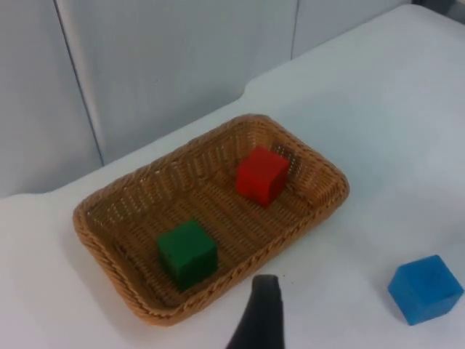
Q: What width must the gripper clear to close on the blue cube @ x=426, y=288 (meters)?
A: 0.067 metres.
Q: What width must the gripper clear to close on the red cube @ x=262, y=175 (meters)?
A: 0.070 metres.
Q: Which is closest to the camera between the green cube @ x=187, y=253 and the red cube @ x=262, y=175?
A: The green cube.
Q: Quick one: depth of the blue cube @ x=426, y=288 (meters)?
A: 0.465 metres.
